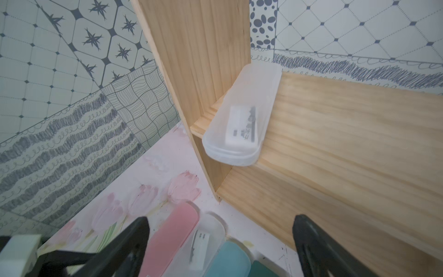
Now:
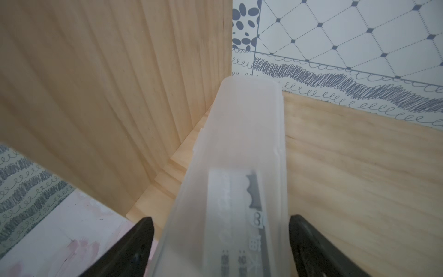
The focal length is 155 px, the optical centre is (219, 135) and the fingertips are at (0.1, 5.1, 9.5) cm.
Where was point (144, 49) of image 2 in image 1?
[202, 46]
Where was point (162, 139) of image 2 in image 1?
[207, 92]
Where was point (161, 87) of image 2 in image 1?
[208, 64]
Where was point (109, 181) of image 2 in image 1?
[186, 104]
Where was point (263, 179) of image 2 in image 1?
[258, 109]
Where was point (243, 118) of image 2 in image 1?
[252, 84]
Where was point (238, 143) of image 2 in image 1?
[247, 95]
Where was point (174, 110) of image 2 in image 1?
[213, 78]
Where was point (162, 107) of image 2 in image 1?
[208, 74]
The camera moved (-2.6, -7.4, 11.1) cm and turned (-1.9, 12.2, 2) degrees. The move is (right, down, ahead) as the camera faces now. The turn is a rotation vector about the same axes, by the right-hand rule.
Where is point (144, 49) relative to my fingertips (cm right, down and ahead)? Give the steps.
Match in image 1: (202, 46)
Lens distortion: small, but non-square pixels can throw off triangulation
Depth ≈ 9.0 cm
Right of the camera ≈ -4.4 cm
Down from the camera ≈ -4.7 cm
Offset = (right, down, depth) - fingertips = (-4.4, -4.7, 9.0) - (0.1, 5.1, 9.5) = (-4.5, -9.8, -0.5) cm
Would closing now pinch that exact spot? no
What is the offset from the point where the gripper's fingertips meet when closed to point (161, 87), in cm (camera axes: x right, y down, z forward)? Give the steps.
Match in image 1: (208, 64)
Lens distortion: small, but non-square pixels can throw off triangulation
Depth ≈ 11.1 cm
Right of the camera ≈ -4.1 cm
Down from the camera ≈ -3.2 cm
Offset = (right, down, depth) - fingertips = (-4.1, -3.2, 11.1) - (0.1, 5.1, 9.5) = (-4.2, -8.3, 1.6) cm
Would closing now pinch that exact spot? no
